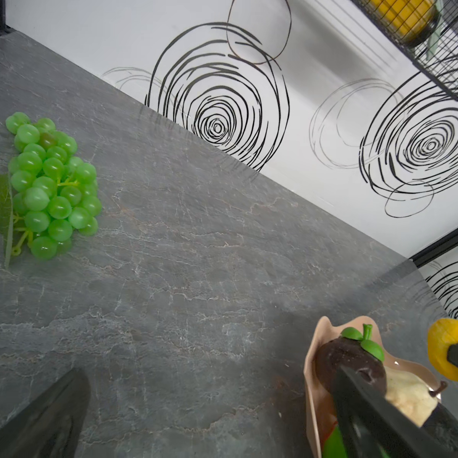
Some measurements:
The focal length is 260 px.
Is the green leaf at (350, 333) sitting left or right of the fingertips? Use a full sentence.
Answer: Relative to my fingers, the green leaf at (350, 333) is on my right.
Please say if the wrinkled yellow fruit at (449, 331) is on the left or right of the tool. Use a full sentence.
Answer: The wrinkled yellow fruit at (449, 331) lies to the gripper's right.
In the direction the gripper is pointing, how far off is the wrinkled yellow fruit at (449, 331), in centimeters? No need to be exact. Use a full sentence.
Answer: The forward offset of the wrinkled yellow fruit at (449, 331) from the gripper's fingertips along the gripper's axis is 12 cm.
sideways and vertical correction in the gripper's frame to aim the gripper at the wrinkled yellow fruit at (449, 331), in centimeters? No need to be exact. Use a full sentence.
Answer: The alignment correction needed for the wrinkled yellow fruit at (449, 331) in the gripper's frame is 24 cm right and 11 cm down.
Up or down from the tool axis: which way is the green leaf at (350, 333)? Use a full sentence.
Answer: In the tool frame, pointing straight at the green leaf at (350, 333) requires the gripper to move down.
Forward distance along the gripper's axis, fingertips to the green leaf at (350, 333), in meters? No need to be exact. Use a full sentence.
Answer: The approach depth from the fingertips to the green leaf at (350, 333) is about 0.12 m.
